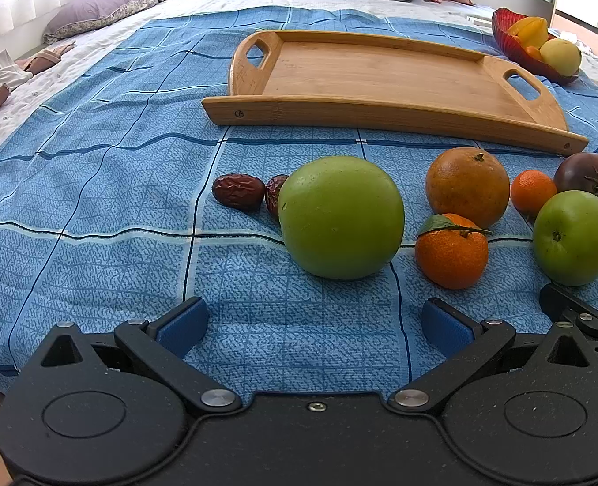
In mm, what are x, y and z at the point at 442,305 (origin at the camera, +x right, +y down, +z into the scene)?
(56, 25, 119)

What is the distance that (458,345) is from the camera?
10.0cm

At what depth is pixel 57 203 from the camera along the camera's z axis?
7.98 inches

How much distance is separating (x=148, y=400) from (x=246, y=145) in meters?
0.21

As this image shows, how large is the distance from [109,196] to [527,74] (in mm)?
471

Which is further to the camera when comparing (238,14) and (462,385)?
(238,14)

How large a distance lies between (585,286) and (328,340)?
16.3 cm

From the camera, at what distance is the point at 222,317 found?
0.14 meters

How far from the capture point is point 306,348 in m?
0.13

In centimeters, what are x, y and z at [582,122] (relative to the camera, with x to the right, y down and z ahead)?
(36.2, -14.9, 28.2)

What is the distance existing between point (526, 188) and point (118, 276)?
25.4 cm

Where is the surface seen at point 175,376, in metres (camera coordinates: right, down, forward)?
(-0.029, 0.031, 0.068)

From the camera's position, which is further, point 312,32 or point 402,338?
point 312,32

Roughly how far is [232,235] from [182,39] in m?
0.46

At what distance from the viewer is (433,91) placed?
0.30 meters

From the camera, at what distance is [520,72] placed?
1.036 feet

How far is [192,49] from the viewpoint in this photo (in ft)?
1.23

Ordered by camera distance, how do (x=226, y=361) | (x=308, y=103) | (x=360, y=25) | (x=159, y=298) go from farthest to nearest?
(x=360, y=25) > (x=308, y=103) > (x=159, y=298) > (x=226, y=361)

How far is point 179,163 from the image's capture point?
0.22 metres

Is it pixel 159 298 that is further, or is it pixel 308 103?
pixel 308 103

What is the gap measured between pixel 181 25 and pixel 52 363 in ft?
2.21

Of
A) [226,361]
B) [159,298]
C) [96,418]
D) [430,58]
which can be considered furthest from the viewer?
[430,58]

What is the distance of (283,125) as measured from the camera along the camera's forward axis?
0.842 ft
